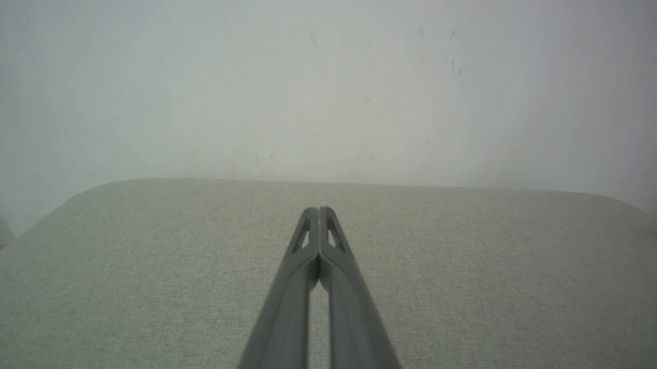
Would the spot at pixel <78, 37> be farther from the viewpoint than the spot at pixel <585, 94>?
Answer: no
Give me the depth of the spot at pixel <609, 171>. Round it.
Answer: about 67 cm
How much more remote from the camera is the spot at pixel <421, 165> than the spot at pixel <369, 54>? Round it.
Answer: about 15 cm
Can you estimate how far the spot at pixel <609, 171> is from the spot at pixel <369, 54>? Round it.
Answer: about 77 cm
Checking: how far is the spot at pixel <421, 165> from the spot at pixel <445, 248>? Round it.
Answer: about 36 cm
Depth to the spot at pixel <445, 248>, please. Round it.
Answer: about 29 cm
